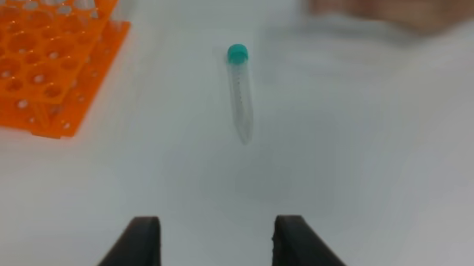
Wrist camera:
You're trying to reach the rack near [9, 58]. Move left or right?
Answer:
left
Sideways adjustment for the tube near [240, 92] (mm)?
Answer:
48 mm right
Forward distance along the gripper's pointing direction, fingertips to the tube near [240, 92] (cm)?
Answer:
about 37.2 cm
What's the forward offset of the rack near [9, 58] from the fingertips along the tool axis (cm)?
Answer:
about 36.6 cm
